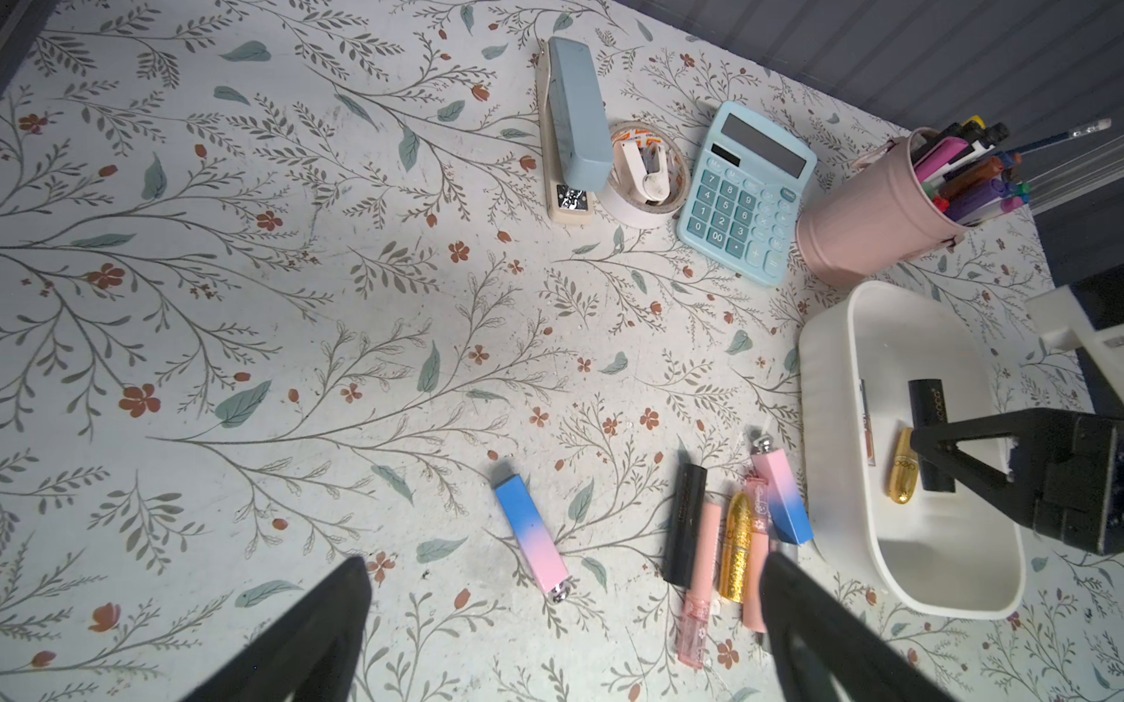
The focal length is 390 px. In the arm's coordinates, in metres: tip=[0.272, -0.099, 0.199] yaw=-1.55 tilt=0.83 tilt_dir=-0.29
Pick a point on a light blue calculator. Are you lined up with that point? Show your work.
Light blue calculator: pixel (744, 191)
Where the gripper would land if it went straight down: (474, 519)
Gap right in the image: about 0.243 m
Gap up in the image: about 0.278 m
Image right, in the arm's axes = (cos(yaw), sin(yaw)) = (cos(-1.55), sin(-1.55)) = (0.021, -1.000)
Image up, in the arm's axes = (-sin(yaw), cos(yaw)) = (1.000, 0.021)
Move = gap right * image right + gap up * image up = 0.243 * (0.021, -1.000) + 0.278 * (1.000, 0.021) = (0.283, -0.237) m
Goal = tip + move = (0.272, -0.099) + (0.283, -0.237) = (0.555, -0.336) m
Length of the move = sqrt(0.283^2 + (-0.237)^2) = 0.369 m
Lined up (within 0.02 m)? 0.369 >= 0.02, so no
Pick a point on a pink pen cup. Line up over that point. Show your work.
Pink pen cup: pixel (870, 225)
Where the gripper would land if it went straight down: (474, 519)
Gap right in the image: about 0.333 m
Gap up in the image: about 0.228 m
Image right, in the arm's axes = (cos(yaw), sin(yaw)) = (cos(-1.55), sin(-1.55)) = (0.021, -1.000)
Image up, in the arm's axes = (-sin(yaw), cos(yaw)) = (1.000, 0.021)
Move = gap right * image right + gap up * image up = 0.333 * (0.021, -1.000) + 0.228 * (1.000, 0.021) = (0.235, -0.328) m
Goal = tip + move = (0.272, -0.099) + (0.235, -0.328) = (0.507, -0.427) m
Length of the move = sqrt(0.235^2 + (-0.328)^2) = 0.403 m
Lined up already (within 0.02 m)? 0.403 >= 0.02, so no
